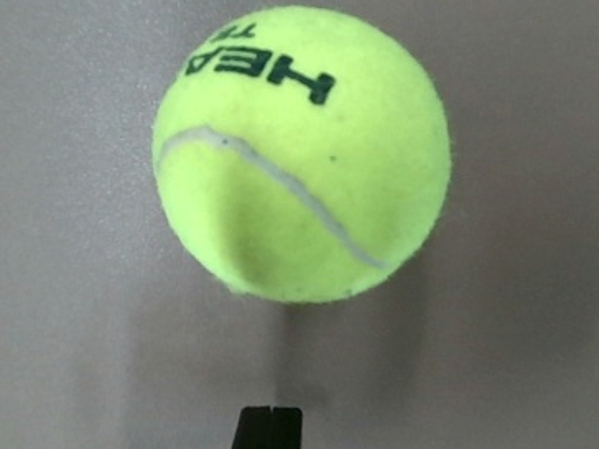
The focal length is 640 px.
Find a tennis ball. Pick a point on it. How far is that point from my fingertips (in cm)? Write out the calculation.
Where the fingertips would meet: at (269, 443), depth: about 16.4 cm
Tennis ball: at (301, 145), depth: about 11.8 cm
Ahead = object depth - fingertip depth = 11.8 - 16.4 = -4.6 cm
Right of the fingertips: about 0.9 cm
Down from the fingertips: about -7.3 cm
Straight-line distance = sqrt(ahead^2 + right^2 + down^2) = sqrt((-4.6)^2 + 0.9^2 + (-7.3)^2) = 8.7 cm
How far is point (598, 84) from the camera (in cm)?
17.4
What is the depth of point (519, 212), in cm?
17.8
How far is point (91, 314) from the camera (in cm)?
17.7
